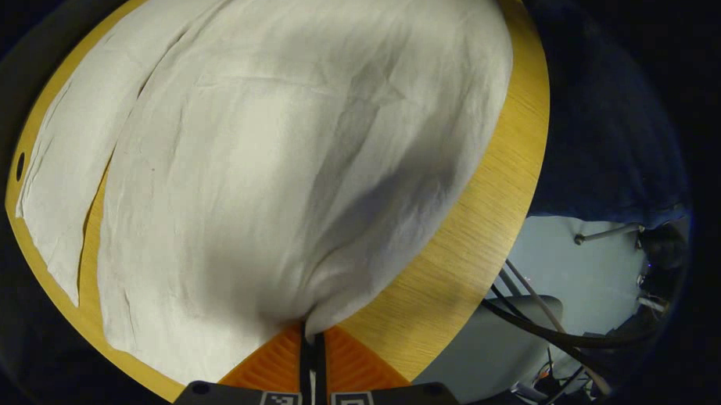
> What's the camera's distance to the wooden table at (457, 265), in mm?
About 128mm
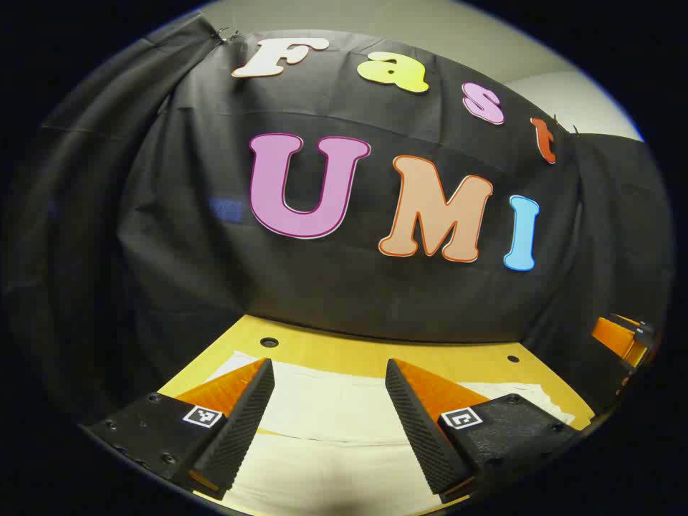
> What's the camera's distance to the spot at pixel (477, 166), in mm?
About 561mm
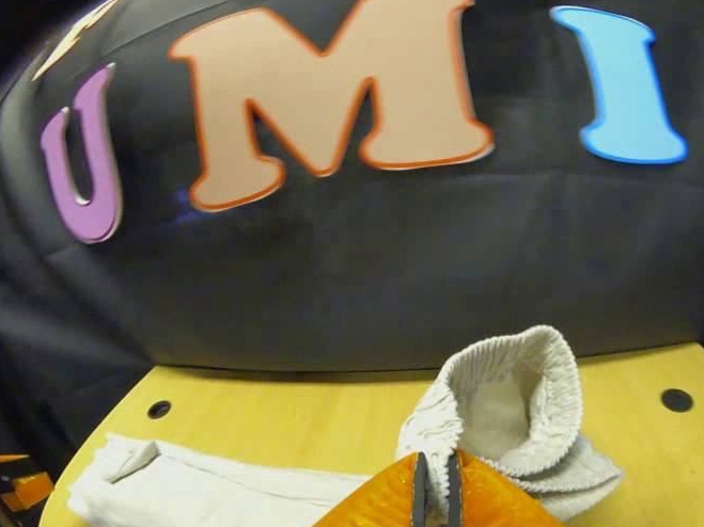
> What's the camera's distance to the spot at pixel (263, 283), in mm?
About 484mm
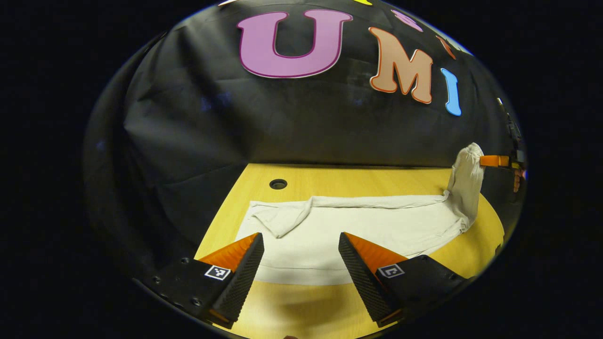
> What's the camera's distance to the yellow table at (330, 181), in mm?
About 465mm
